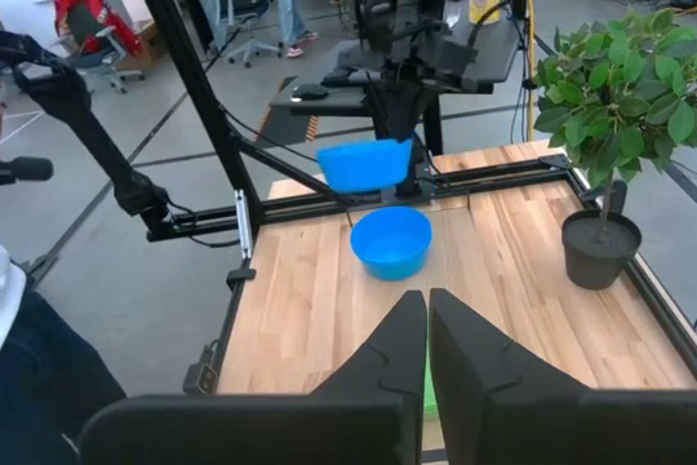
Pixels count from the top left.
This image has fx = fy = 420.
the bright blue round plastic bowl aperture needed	11 centimeters
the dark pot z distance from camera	65 centimeters
